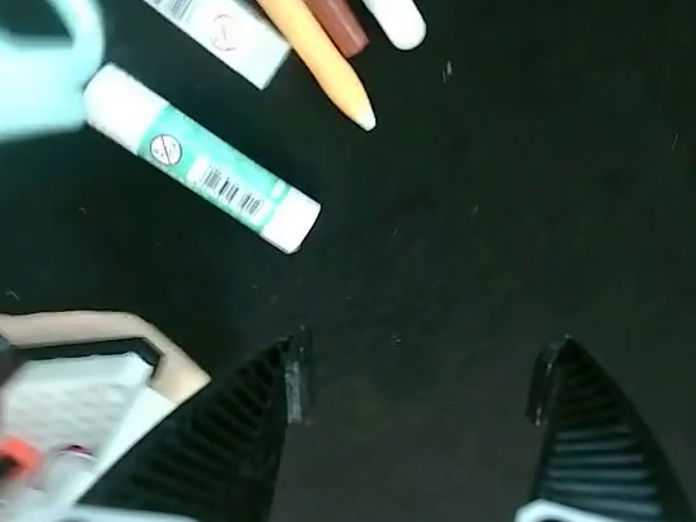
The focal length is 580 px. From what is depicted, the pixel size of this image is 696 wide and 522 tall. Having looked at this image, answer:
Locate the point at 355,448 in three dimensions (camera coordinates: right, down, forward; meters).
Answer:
(0.003, 0.087, 0.268)

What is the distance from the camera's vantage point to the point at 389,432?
0.864 ft

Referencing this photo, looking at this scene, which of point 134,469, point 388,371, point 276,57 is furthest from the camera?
point 388,371

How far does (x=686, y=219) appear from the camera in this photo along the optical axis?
0.222 m

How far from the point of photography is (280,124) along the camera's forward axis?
0.201 meters

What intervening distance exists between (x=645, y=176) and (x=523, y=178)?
0.144 feet

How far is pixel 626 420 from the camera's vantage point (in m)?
0.099

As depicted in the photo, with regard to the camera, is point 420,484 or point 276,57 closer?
point 276,57

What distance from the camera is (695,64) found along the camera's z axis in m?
0.196

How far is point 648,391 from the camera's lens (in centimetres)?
25.7

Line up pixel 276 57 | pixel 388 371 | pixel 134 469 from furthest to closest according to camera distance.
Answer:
pixel 388 371
pixel 276 57
pixel 134 469

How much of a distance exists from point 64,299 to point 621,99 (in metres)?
0.221

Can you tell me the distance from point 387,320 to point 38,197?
14.1 centimetres

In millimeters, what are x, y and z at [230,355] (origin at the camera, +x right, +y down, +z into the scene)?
(-50, 40, 244)

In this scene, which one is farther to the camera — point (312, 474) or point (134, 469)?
point (312, 474)

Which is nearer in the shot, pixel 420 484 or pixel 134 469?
pixel 134 469

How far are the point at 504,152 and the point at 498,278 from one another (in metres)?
0.051

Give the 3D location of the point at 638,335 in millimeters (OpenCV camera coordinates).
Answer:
(121, 31, 245)

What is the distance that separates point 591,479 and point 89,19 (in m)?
0.190

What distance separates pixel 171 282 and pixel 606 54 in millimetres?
177

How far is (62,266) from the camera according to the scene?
0.223 m

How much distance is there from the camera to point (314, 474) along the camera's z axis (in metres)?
0.274

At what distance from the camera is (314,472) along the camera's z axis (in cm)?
27.4
